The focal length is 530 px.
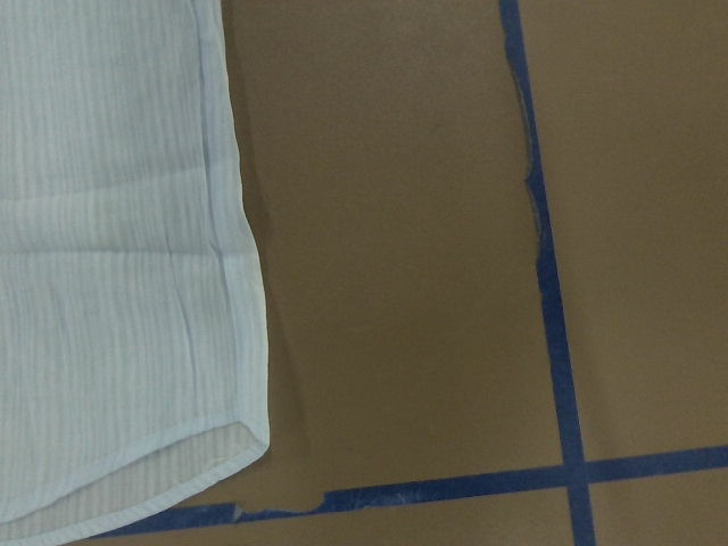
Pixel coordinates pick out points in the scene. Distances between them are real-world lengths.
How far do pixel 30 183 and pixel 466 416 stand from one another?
24.4cm

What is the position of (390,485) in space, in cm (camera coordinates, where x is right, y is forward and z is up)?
(1.2, 24.5, -10.0)

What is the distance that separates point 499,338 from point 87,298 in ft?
0.662

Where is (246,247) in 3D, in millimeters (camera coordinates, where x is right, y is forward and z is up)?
(-58, 256, 12)

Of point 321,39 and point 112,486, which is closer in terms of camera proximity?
point 112,486

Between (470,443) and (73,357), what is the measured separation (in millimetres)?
196

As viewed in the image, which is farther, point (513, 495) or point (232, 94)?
point (232, 94)

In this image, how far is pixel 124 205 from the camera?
262 mm

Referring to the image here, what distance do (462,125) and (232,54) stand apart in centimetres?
12.3

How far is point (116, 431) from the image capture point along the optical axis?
0.251 metres

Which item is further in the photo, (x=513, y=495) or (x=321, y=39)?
(x=321, y=39)

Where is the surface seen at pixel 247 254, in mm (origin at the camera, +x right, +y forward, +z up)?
(-57, 256, 8)

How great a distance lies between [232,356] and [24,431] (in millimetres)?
108

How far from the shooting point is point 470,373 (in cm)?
25.0

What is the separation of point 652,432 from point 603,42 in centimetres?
19.1

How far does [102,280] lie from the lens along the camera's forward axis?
25.8cm

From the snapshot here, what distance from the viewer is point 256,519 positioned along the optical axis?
9.69 inches

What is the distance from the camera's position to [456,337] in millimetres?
252

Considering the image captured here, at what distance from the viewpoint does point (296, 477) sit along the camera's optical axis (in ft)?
0.812

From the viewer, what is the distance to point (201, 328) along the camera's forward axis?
254mm

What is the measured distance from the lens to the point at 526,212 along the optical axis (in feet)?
0.841
